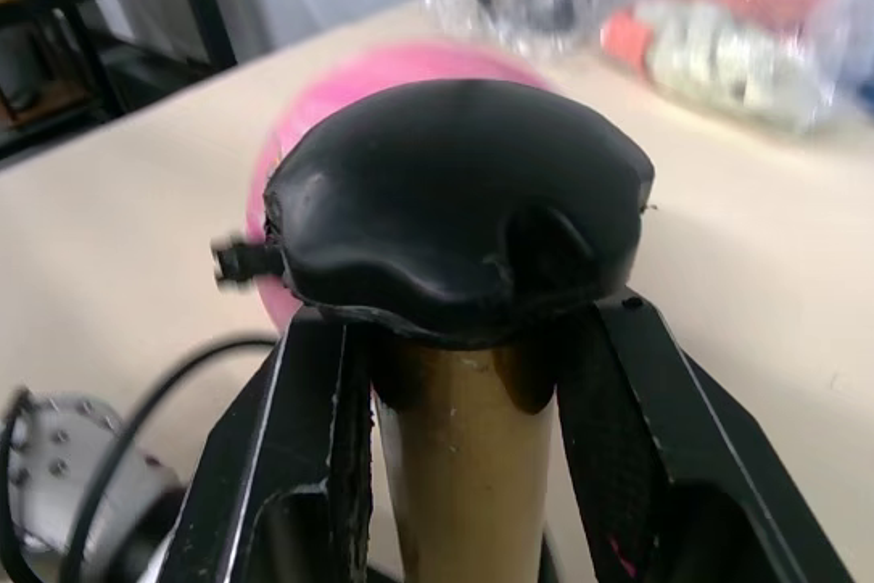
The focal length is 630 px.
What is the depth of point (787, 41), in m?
0.47
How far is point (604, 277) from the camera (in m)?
0.07
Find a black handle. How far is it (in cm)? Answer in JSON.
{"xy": [456, 211], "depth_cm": 6.4}
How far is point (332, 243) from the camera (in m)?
0.07
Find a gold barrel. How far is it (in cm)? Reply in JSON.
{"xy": [465, 501], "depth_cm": 9.6}
